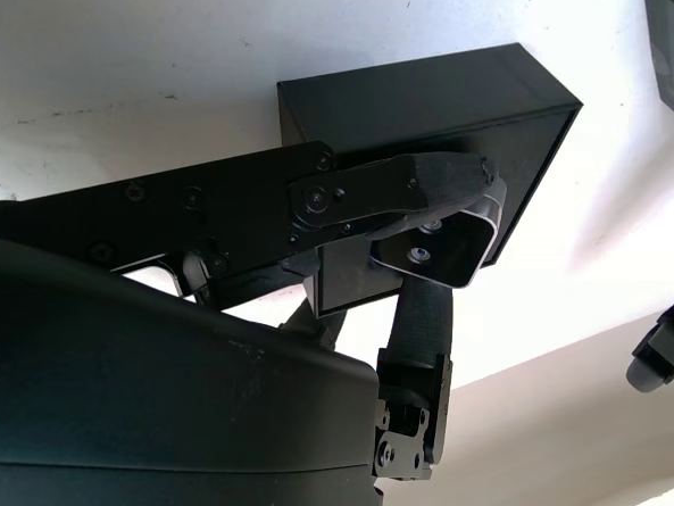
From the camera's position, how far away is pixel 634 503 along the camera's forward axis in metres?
0.678

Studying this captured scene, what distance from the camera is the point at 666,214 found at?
1.120ft

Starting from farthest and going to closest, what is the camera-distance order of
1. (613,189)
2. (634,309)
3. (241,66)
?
(634,309), (613,189), (241,66)

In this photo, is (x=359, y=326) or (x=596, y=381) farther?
(x=596, y=381)

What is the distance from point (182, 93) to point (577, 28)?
0.135 metres

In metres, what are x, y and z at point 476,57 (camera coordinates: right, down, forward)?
(0.045, -0.063, 0.141)

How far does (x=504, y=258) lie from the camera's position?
0.303 metres

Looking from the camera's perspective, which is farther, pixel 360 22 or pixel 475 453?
pixel 475 453

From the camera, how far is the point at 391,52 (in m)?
0.135

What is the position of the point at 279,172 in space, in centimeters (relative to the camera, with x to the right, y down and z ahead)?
(-1.1, -1.6, 8.8)

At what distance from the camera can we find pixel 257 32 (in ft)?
0.383

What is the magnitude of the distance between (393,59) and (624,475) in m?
0.823

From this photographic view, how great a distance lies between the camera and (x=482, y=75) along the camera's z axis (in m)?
0.136

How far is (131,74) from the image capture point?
4.52 inches

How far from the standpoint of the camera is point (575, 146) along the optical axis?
21.6 centimetres

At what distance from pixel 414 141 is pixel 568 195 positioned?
180 millimetres

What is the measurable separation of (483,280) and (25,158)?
0.916 ft

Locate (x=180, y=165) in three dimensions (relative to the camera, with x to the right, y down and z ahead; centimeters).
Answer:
(-5.0, -2.8, 14.4)

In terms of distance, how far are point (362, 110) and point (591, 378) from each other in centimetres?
80.4

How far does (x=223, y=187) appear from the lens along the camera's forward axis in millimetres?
82

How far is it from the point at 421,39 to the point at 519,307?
33.0 centimetres

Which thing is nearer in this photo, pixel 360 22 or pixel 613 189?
pixel 360 22

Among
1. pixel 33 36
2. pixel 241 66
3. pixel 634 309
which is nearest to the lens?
pixel 33 36
